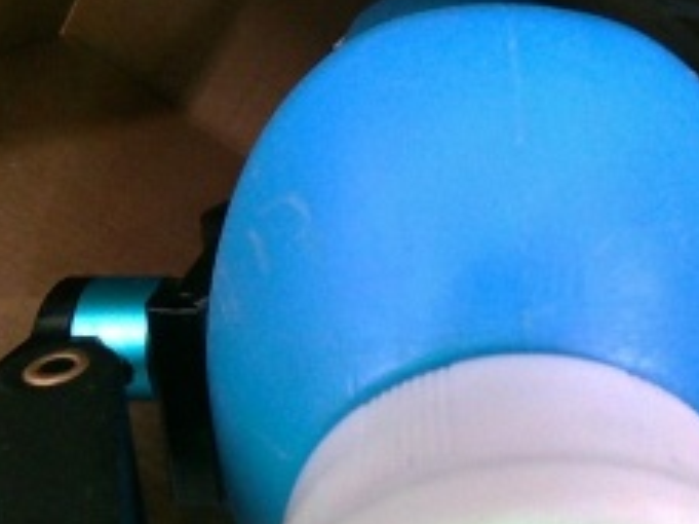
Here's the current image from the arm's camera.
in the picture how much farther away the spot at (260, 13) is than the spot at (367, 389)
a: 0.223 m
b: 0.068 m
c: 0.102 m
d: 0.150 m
d: 0.150 m
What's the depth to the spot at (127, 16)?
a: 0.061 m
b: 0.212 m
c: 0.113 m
b: 0.212 m
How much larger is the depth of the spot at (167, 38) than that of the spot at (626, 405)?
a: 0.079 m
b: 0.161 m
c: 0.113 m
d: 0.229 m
b: 0.161 m
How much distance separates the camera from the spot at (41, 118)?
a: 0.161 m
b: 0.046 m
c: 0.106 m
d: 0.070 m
a: 0.161 m
